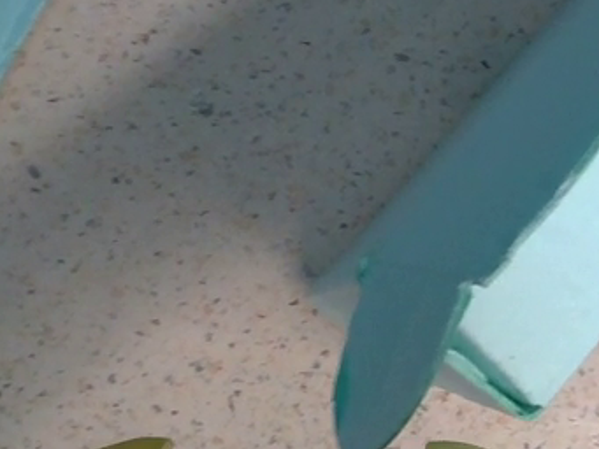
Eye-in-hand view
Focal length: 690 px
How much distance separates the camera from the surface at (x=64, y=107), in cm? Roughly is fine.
It's 24 cm away.
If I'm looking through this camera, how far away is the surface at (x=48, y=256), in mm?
I'd say 237 mm.
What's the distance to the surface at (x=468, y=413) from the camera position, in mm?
I'd say 229 mm.
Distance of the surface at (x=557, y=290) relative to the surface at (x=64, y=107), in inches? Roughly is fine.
My estimate is 7 in.
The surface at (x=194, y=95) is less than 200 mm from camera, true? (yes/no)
No
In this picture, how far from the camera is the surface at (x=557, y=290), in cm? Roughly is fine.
I'd estimate 12 cm.
